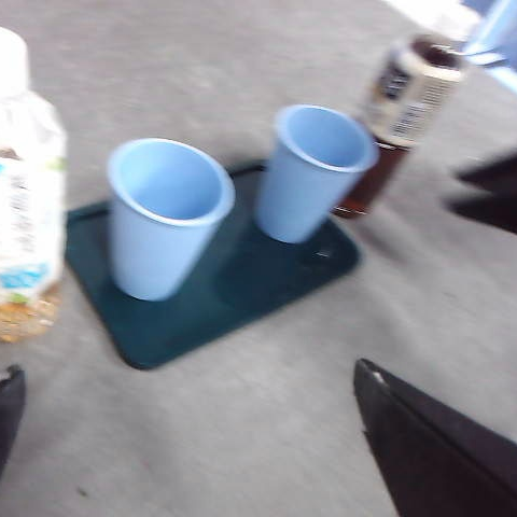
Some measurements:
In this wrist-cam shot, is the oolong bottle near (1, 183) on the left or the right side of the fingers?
left
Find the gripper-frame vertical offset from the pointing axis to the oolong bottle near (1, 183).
23 millimetres up
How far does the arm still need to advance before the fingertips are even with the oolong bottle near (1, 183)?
about 125 millimetres
